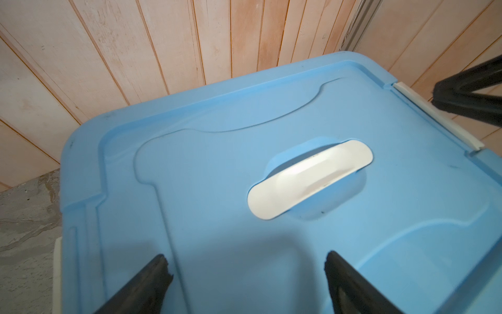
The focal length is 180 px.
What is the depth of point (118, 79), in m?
0.275
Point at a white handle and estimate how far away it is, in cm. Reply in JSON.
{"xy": [281, 191], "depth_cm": 12.5}
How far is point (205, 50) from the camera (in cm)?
32.3
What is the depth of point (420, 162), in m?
0.149
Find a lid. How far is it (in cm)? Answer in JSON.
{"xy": [164, 164], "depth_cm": 13.1}
